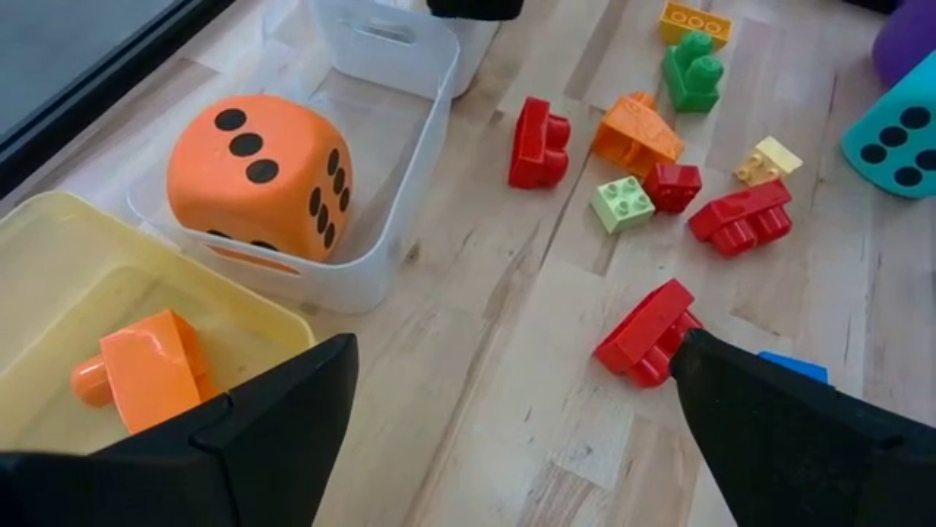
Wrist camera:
(1) Suppose wrapping paper unrolled sideways across the frame reached the light green block at (622, 205) first and the orange die at (261, 176) second. Which edge, right or left, did it start at?
Solution: right
(2) Gripper shoves the light green block at (622, 205) sideways, camera view: which way does it go, right or left?
Solution: right
(3) If the gripper's shell got scuffed by the orange die at (261, 176), which side, left or right in the camera's view, would the scuff most likely be on?
Solution: left
(4) For someone being photographed and looking back at this camera, is the yellow tray at (92, 275) on their left or right?
Solution: right
(5) In photo terms, if a rope tied to the yellow tray at (92, 275) is pulled rightwards, does the yellow tray at (92, 275) move away from the centre or toward the centre?
Solution: toward the centre
